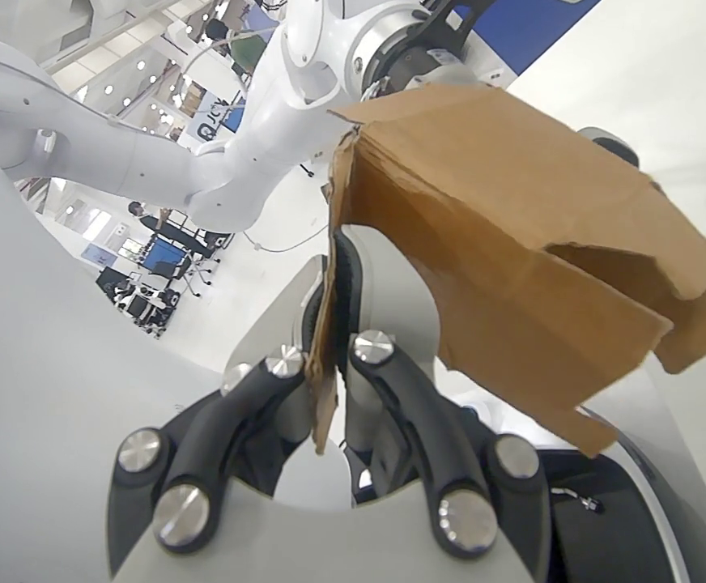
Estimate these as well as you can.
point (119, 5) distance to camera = 469.6 cm
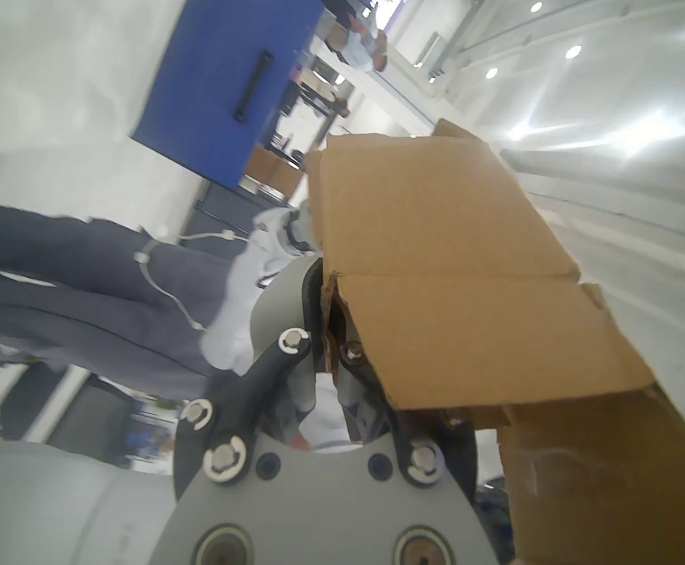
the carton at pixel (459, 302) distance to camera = 8.4 cm
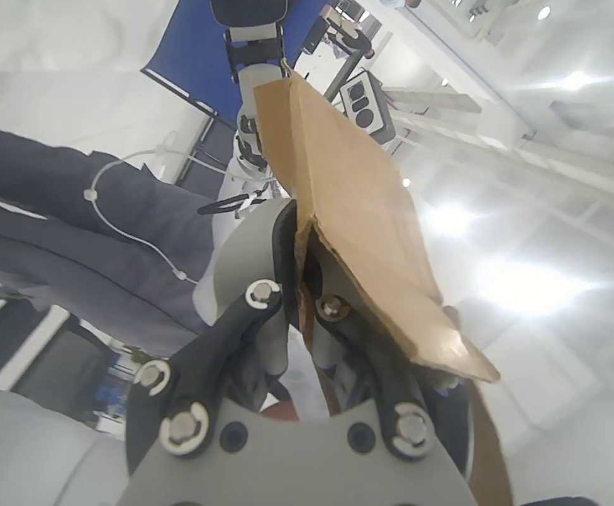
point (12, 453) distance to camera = 26.6 cm
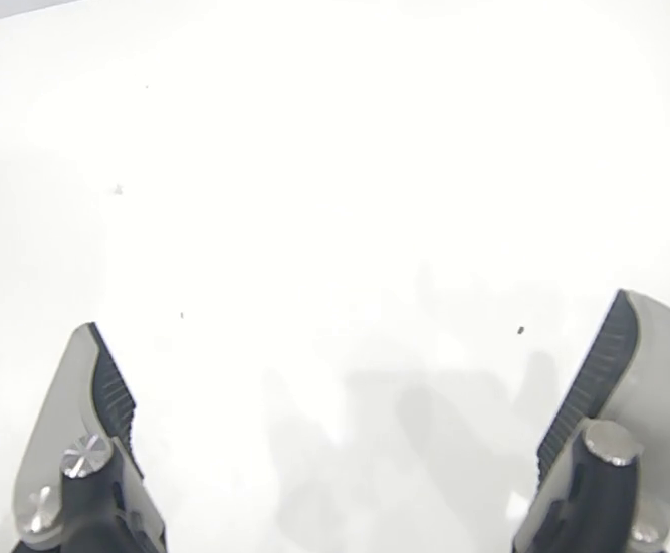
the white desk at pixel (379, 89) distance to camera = 27.5 cm
